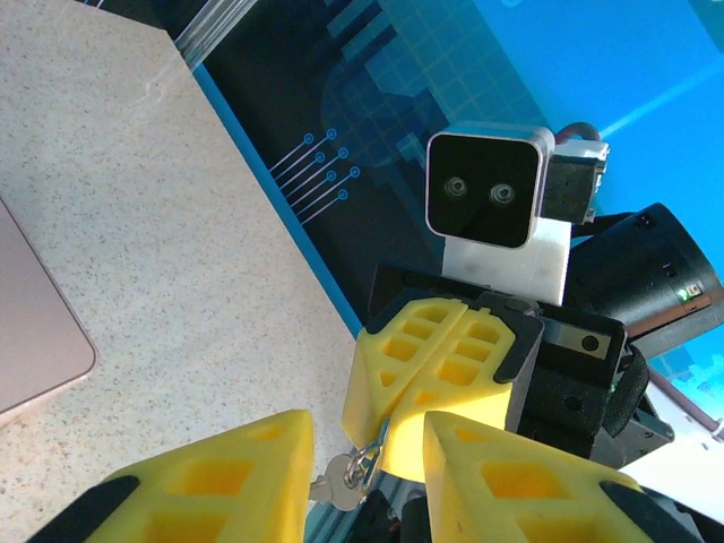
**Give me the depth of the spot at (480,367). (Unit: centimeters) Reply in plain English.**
The camera is separated from the spot at (480,367) by 12.9 centimeters.

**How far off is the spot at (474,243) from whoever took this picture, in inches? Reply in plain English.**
Measured from the camera, the spot at (474,243) is 7.2 inches away.

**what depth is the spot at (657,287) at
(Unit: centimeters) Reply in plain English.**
Looking through the camera, the spot at (657,287) is about 20.7 centimeters away.

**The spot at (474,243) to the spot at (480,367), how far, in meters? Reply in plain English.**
The vector from the spot at (474,243) to the spot at (480,367) has a length of 0.068 meters.

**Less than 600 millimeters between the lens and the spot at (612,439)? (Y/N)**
Y

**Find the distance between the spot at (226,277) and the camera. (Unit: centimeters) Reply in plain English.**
The distance between the lens and the spot at (226,277) is 55.4 centimeters.

